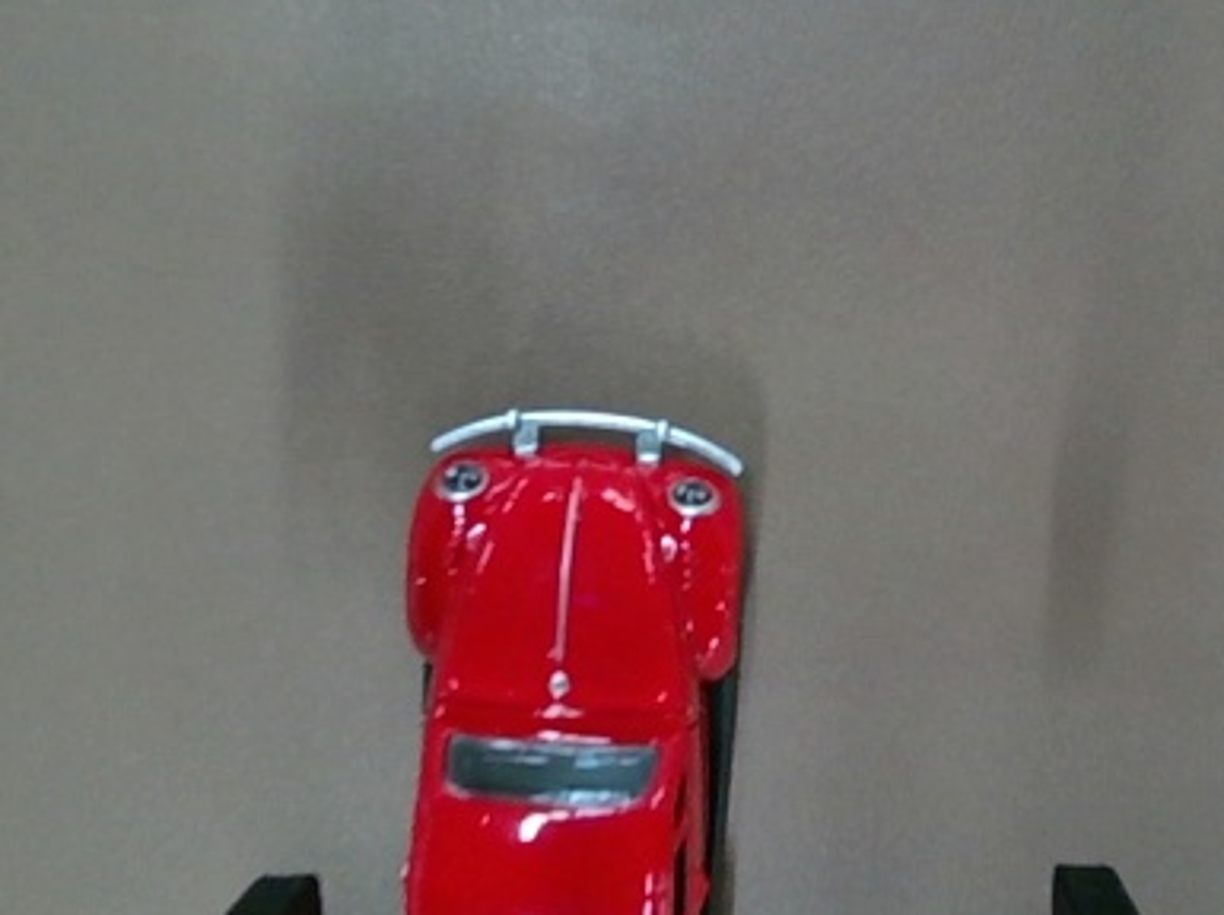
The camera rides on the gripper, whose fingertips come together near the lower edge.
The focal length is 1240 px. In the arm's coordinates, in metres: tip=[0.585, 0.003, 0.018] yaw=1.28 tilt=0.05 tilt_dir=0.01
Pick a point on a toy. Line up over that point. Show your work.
Toy: pixel (557, 814)
Where the gripper would land: (695, 895)
Error right in the picture ≈ -0.016 m
Error up in the picture ≈ 0.017 m
Picture right, in the arm's axes = (cos(yaw), sin(yaw)) = (cos(1.28), sin(1.28)) = (0.287, 0.958)
Picture up, in the arm's axes = (-sin(yaw), cos(yaw)) = (-0.958, 0.287)
Move = error right × picture right + error up × picture up = -0.016 × (0.287, 0.958) + 0.017 × (-0.958, 0.287) = (-0.021, -0.010) m
Goal = tip + move = (0.585, 0.003) + (-0.021, -0.010) = (0.564, -0.007) m
Distance to move = √((-0.021)² + (-0.010)²) = 0.023 m
Lined up to begin with (within 0.02 m)? 0.023 ≥ 0.02, so no
